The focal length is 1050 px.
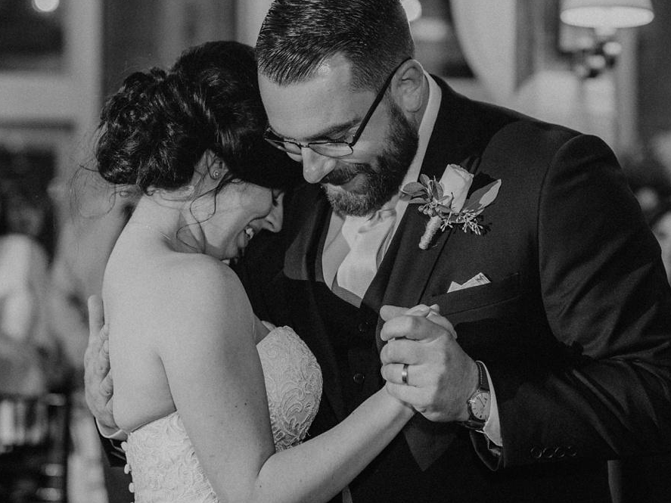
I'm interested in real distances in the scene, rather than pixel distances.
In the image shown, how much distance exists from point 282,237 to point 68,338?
109 inches

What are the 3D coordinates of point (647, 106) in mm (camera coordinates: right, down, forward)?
(1929, -900, 6630)

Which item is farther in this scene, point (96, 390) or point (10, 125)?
point (10, 125)

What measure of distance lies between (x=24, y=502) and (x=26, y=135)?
2.39 metres

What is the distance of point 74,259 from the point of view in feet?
16.2

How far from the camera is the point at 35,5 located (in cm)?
624

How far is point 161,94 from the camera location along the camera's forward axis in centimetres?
186

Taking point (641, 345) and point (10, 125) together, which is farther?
point (10, 125)

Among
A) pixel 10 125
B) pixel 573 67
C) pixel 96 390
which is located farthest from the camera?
pixel 10 125

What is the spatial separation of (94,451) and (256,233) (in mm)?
3077

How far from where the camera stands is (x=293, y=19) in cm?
178

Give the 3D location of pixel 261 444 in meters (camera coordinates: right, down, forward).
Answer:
(-0.12, 0.31, 1.67)

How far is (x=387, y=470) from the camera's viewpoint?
6.16 feet

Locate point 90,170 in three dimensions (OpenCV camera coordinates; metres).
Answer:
(-0.47, -0.15, 1.99)

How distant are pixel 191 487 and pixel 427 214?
63cm

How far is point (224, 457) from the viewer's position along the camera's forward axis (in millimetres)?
1662

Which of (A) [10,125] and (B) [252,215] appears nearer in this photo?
(B) [252,215]

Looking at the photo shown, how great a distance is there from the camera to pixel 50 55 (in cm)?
629

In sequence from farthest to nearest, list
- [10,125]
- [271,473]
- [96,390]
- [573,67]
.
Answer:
[10,125] > [573,67] > [96,390] > [271,473]

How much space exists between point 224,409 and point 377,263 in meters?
0.49

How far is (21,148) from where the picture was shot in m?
6.12

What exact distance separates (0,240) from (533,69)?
2.74 meters

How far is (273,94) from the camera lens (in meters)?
1.78
